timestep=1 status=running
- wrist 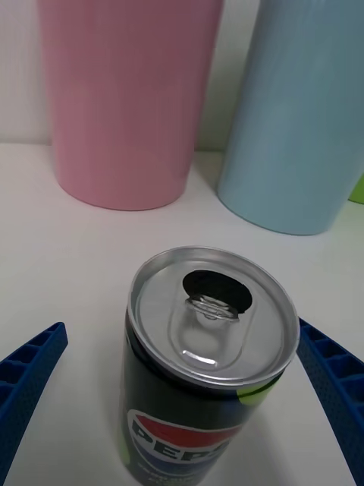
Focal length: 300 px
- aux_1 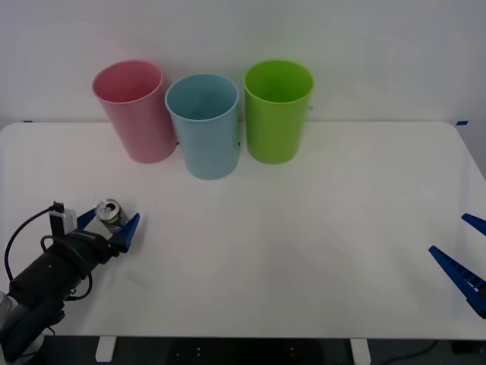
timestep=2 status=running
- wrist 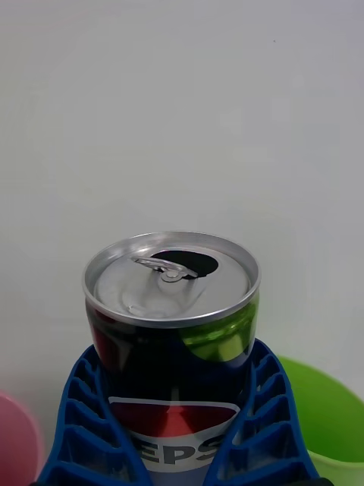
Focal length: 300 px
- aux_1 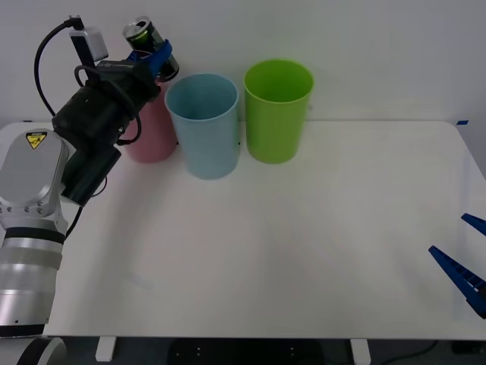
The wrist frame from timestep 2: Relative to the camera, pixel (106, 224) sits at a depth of 12 inches.
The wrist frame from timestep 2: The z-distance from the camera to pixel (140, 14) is 11 inches.
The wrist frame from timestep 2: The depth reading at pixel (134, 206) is 12 inches.
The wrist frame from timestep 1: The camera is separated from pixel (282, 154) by 11 inches.
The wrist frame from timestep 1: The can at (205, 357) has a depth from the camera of 3 inches.
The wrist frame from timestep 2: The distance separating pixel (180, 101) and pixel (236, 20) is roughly 4 inches.
